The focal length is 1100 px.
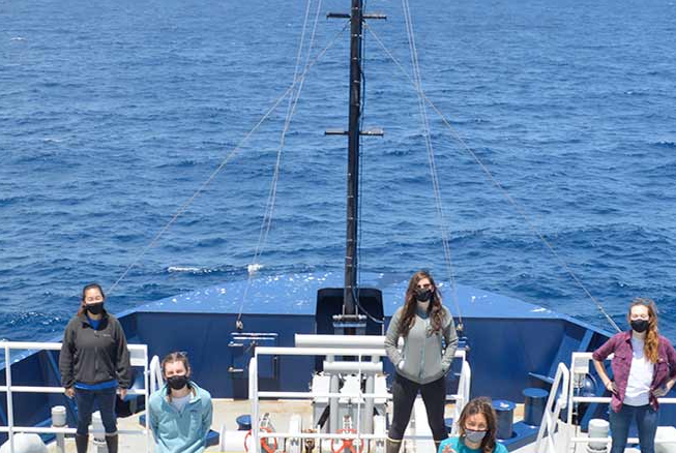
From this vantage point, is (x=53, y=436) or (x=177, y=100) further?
(x=177, y=100)

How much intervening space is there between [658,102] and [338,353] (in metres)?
67.3

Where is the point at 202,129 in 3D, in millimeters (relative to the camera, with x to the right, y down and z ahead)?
(-7531, -5371, 61046)

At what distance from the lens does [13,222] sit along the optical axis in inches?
1577

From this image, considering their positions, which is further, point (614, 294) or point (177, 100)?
point (177, 100)

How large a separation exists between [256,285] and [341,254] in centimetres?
1438

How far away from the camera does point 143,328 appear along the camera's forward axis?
17.1 m

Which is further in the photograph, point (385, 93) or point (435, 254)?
point (385, 93)

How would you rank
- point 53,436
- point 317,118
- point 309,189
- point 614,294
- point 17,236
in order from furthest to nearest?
point 317,118
point 309,189
point 17,236
point 614,294
point 53,436

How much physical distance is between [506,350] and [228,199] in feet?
94.4

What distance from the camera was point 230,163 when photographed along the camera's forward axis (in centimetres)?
5161

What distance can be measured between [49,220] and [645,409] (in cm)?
3373

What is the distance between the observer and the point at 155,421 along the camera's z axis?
797 cm

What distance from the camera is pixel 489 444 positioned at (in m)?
6.84

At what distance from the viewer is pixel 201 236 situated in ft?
127

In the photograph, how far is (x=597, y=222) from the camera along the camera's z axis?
40.3 metres

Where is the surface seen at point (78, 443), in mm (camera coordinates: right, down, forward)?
(-2366, 1975, 9985)

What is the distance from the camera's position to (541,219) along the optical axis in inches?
1612

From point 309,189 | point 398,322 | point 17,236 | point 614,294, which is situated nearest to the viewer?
point 398,322

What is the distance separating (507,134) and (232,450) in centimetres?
4975

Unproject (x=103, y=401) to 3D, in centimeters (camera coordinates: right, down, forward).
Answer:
(-209, 156, 975)

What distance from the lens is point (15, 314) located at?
29.4 meters

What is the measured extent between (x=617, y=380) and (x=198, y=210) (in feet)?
113
